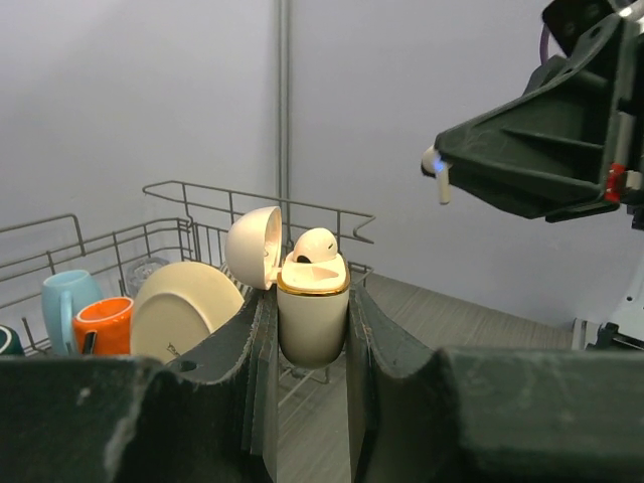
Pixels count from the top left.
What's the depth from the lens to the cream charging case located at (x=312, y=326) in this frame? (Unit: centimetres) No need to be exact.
12
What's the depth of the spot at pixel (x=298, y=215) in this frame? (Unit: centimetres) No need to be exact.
107
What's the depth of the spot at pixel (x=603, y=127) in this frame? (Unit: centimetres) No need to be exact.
19
